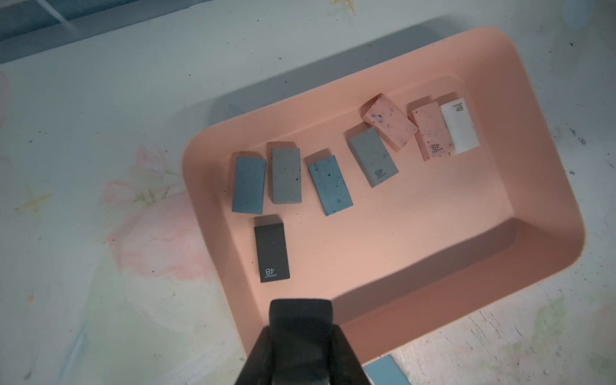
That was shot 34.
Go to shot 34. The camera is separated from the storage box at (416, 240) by 19.6 cm.
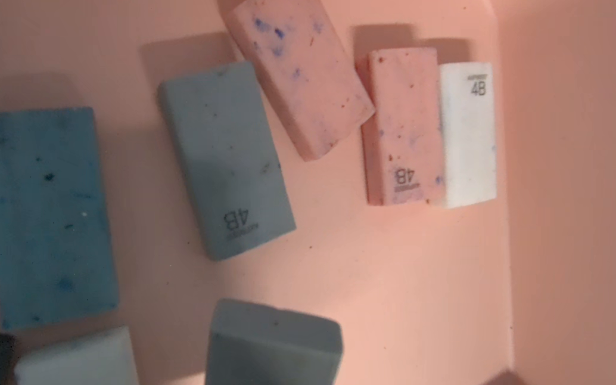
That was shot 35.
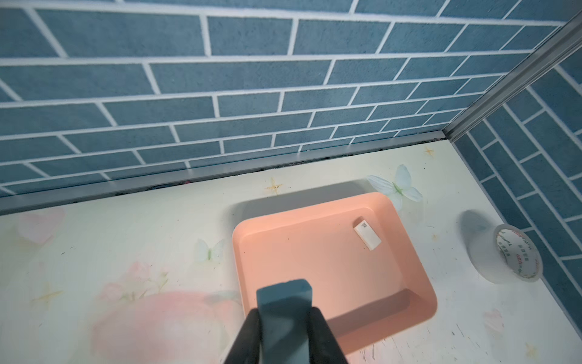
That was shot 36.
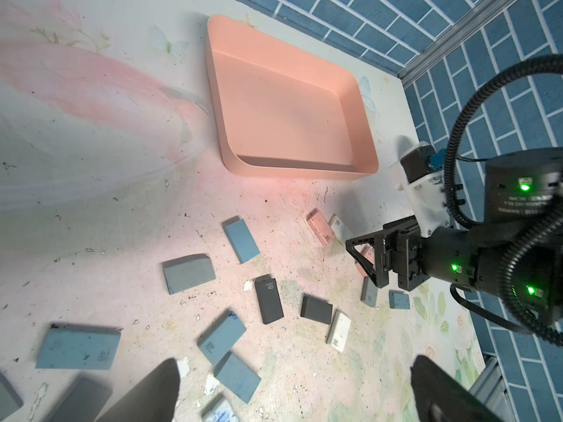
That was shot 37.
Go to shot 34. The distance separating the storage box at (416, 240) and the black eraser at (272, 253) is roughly 13.1 cm.
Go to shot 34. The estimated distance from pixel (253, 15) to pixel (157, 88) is 10.7 cm.
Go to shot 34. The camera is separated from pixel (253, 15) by 19.8 cm.
